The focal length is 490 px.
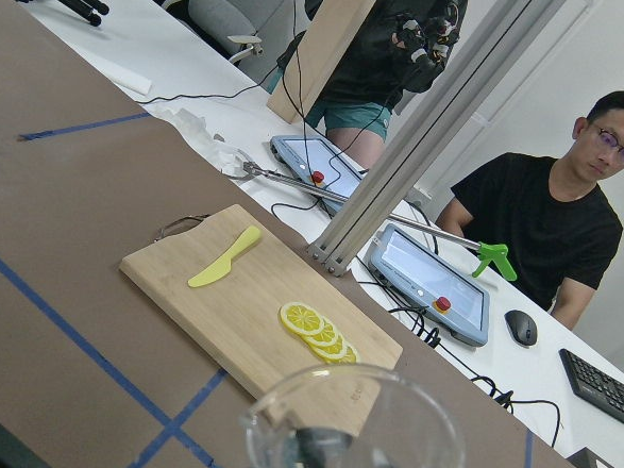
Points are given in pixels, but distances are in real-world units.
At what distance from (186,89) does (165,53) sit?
0.566ft

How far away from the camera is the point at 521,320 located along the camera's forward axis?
1204mm

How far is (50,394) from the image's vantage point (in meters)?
0.42

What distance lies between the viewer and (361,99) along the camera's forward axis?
1.67 metres

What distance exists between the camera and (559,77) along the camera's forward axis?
2241 millimetres

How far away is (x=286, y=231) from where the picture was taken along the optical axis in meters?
0.79

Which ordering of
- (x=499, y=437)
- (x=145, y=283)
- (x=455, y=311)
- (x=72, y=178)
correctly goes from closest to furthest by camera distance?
(x=145, y=283)
(x=72, y=178)
(x=499, y=437)
(x=455, y=311)

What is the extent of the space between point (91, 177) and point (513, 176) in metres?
1.31

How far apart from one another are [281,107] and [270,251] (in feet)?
2.60

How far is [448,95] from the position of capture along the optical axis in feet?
2.04

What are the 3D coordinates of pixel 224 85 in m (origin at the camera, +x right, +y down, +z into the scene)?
(-0.243, -0.414, 1.361)

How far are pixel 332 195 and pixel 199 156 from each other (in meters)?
0.38

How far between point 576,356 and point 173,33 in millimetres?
1417

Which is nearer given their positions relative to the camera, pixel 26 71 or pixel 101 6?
pixel 26 71

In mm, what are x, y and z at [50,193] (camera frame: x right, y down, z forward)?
(-318, -50, 591)

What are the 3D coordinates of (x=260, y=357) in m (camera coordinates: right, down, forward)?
(-0.058, 0.140, 0.557)

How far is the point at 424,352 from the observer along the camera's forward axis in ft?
2.49

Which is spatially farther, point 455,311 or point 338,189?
point 338,189

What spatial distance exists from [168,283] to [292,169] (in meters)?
0.65

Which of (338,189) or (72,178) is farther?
(338,189)

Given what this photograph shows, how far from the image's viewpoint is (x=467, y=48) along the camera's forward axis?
59.7cm

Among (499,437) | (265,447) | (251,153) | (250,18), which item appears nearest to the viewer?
(265,447)

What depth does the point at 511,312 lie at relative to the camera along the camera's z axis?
1236 mm
